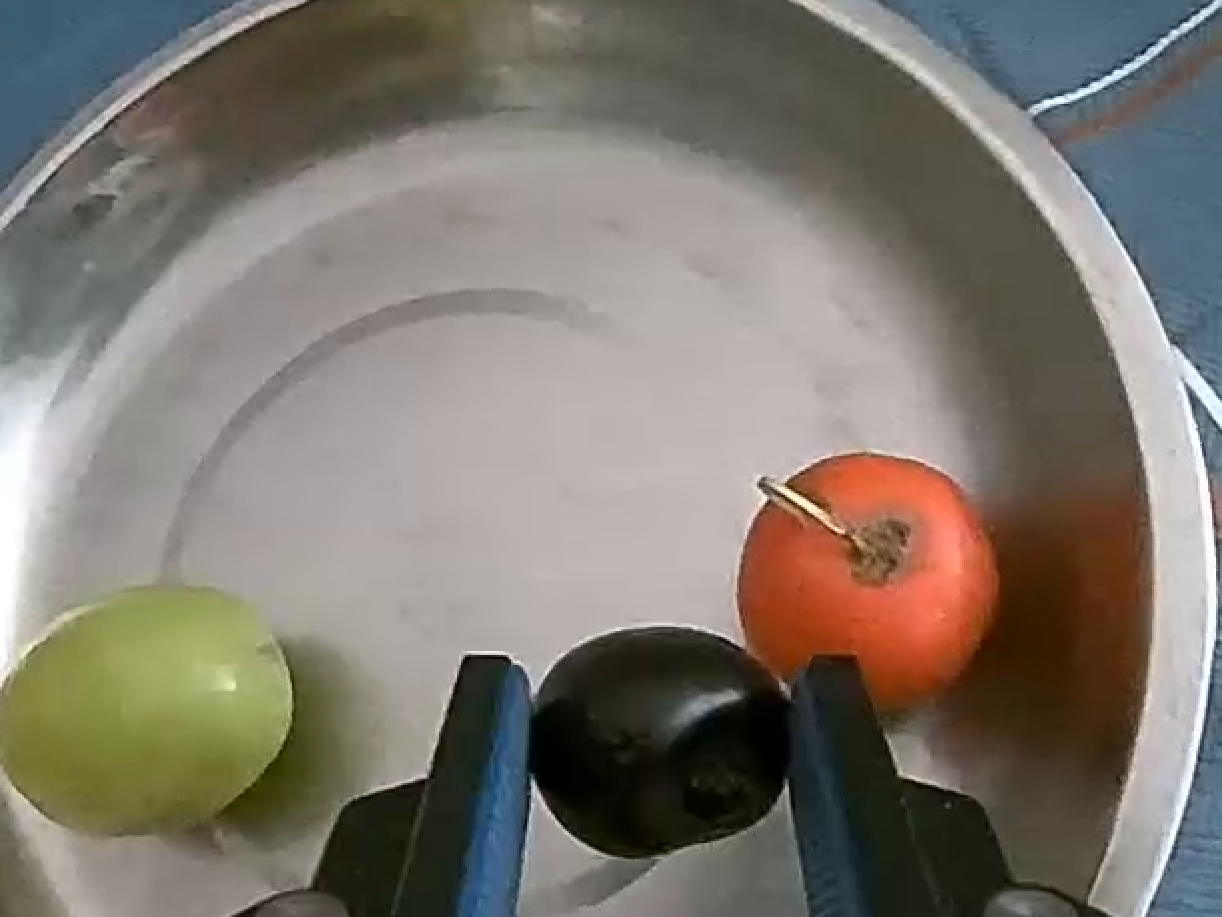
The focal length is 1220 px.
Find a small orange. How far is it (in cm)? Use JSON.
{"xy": [867, 560], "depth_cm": 15.6}
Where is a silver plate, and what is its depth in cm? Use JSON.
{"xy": [424, 316], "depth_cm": 22.6}
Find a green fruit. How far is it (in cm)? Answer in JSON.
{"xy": [146, 704], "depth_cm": 16.9}
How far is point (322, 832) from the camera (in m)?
0.189
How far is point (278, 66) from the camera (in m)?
0.229
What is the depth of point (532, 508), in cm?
20.5
